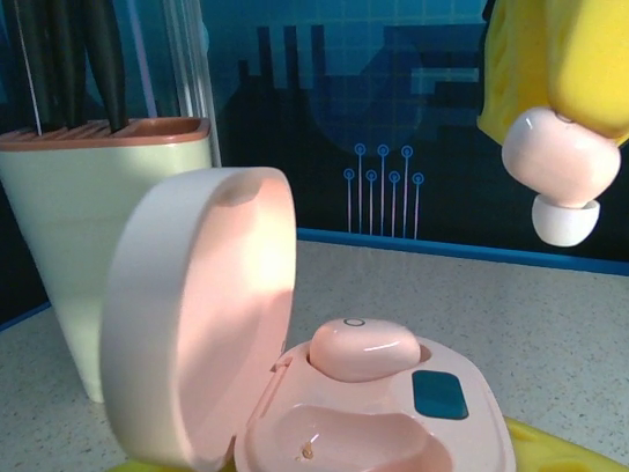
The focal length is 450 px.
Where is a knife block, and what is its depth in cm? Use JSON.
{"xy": [75, 184], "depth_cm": 28.1}
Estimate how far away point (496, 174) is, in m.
0.64
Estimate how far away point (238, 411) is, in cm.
6.9
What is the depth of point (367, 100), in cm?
65.6
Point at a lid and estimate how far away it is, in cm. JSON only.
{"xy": [199, 295], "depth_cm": 6.6}
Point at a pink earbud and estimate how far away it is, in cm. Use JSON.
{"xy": [353, 349], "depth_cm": 8.0}
